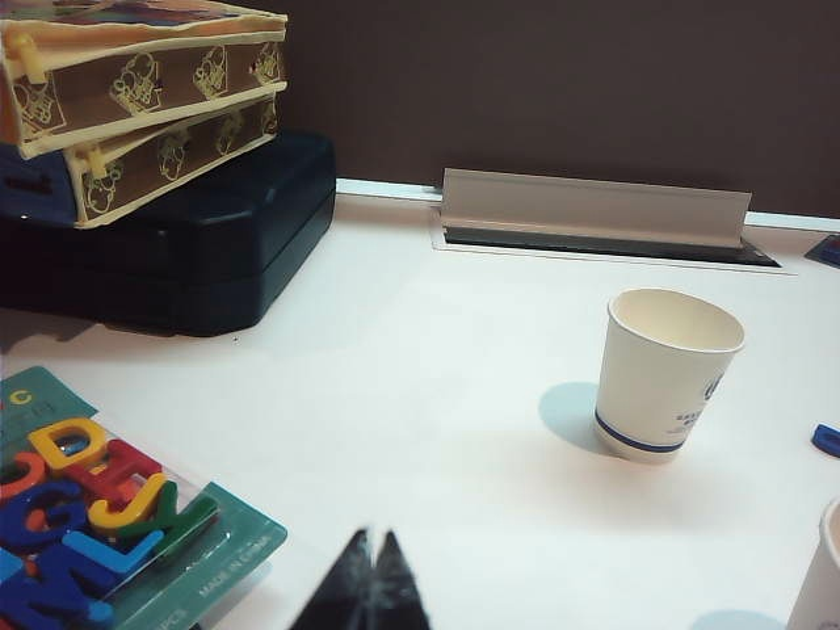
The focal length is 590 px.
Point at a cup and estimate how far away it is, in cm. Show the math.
Location: (634, 410)
Opposite edges: (659, 462), (679, 293)
Span in the image = sqrt((679 - 659)^2 + (462 - 293)^2) = 170 px
True span: about 10.1 cm
Depth = focal length * true span / span in the image = 590 * 10.1 / 170 = 35.1 cm
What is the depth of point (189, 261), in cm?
38.9
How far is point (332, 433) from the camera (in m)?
0.35
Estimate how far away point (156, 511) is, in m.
0.24
